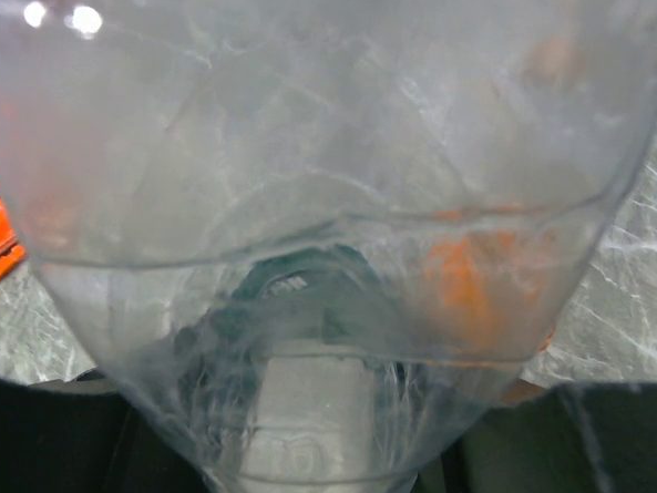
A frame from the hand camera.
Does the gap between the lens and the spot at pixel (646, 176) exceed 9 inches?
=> yes
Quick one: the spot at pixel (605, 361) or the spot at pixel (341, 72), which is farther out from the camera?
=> spot at pixel (341, 72)
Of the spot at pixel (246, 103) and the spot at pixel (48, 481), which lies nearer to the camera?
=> spot at pixel (48, 481)
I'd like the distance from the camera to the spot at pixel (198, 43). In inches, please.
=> 17.9
